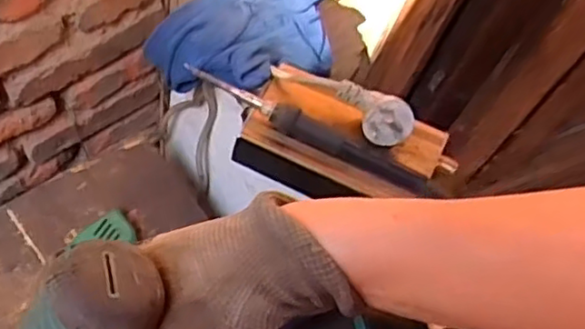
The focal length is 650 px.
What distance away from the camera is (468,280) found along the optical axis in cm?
25.9

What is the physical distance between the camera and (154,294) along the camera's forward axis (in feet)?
0.807

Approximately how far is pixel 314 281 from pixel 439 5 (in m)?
0.628

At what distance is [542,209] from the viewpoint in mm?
258

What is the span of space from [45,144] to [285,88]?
0.482m

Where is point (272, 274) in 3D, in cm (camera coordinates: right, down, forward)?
(-0.8, 4.3, 25.8)

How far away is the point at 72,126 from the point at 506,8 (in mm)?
557

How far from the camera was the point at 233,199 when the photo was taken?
675mm

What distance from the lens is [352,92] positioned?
52.6 cm

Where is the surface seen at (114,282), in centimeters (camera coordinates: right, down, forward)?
(-6.8, 4.5, 23.9)

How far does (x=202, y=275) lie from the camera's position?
0.855 ft

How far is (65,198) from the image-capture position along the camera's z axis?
630 mm

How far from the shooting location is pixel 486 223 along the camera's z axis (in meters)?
0.259

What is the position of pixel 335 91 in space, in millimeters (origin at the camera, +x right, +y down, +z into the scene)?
(28, -54, 532)

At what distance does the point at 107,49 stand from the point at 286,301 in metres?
0.654

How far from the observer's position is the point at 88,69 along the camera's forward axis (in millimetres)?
836
